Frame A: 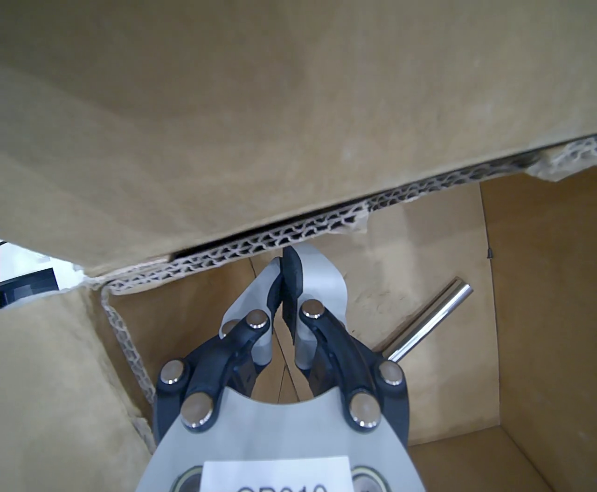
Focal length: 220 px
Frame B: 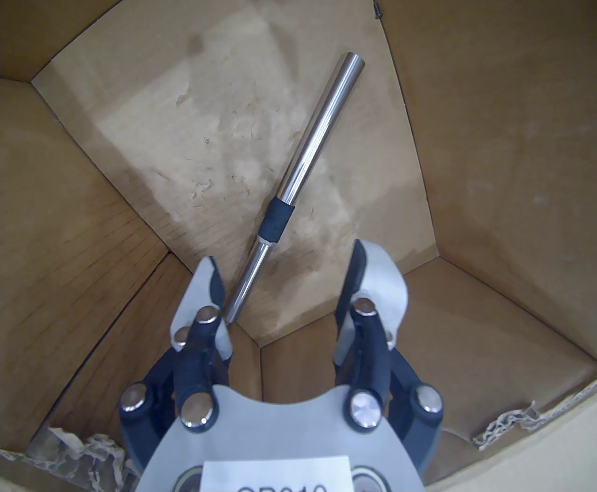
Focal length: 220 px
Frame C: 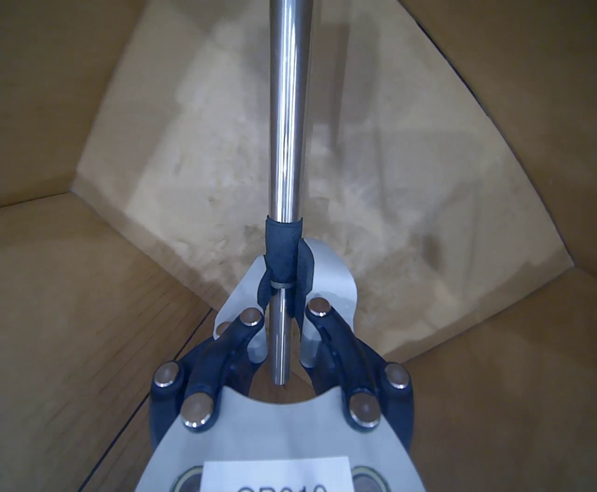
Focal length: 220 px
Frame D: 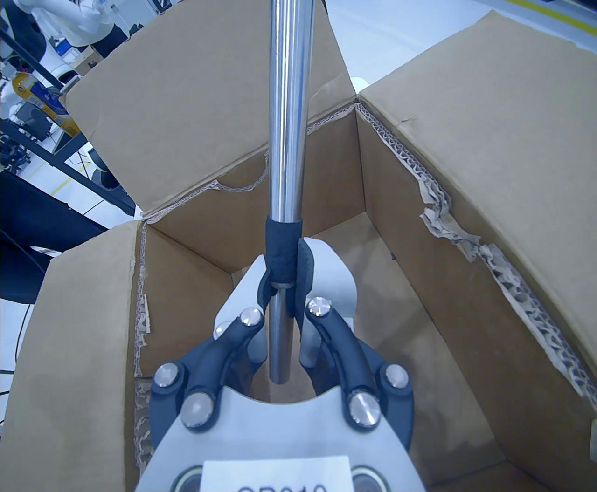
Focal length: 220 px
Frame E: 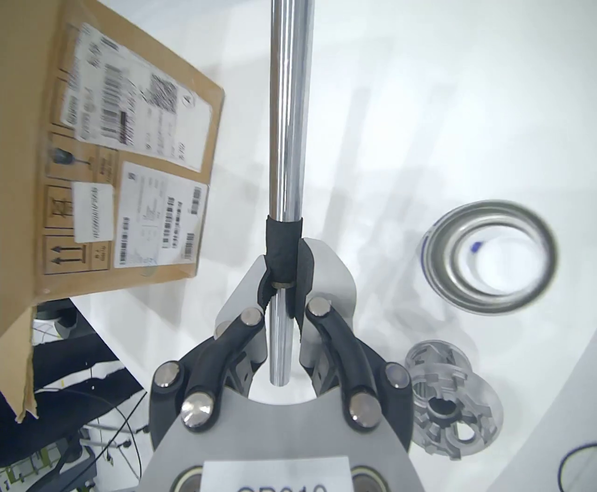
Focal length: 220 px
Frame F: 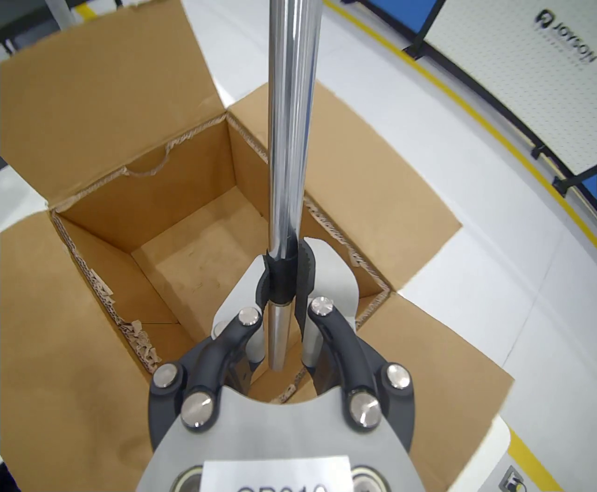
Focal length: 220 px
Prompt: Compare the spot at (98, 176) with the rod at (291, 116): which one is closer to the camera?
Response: The rod at (291, 116).

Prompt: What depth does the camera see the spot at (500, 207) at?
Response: 128.1 cm.

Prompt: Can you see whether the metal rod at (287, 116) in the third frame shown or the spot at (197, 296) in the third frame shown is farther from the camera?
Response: The spot at (197, 296) in the third frame shown.

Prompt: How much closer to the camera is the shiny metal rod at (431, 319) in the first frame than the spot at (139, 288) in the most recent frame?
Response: 7.6 cm.

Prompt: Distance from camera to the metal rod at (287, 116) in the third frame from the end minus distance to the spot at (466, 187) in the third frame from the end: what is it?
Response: -3.5 cm.

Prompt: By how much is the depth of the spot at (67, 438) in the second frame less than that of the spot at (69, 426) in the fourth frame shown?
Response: 6.6 cm.

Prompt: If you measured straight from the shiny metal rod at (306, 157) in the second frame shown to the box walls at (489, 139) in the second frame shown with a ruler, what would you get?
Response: 11.5 cm.

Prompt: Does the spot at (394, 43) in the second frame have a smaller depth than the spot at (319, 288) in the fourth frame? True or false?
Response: False.

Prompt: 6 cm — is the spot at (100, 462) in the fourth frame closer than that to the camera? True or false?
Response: False.

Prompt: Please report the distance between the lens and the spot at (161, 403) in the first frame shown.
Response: 6.1 cm.

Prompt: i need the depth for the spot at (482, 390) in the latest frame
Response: 17.5 cm.

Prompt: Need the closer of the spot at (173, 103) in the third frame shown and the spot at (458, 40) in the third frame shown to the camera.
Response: The spot at (458, 40) in the third frame shown.

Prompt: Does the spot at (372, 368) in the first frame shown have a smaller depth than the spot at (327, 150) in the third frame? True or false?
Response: True.

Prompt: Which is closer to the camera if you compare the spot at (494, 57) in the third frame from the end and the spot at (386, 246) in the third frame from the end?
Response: The spot at (494, 57) in the third frame from the end.

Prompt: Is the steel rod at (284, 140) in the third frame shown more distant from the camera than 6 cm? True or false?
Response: True.

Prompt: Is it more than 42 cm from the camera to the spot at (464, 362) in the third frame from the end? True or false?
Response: False.

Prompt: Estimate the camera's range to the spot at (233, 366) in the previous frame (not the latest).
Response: 7.2 cm.

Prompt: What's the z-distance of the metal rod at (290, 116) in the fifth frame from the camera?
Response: 8.4 cm.

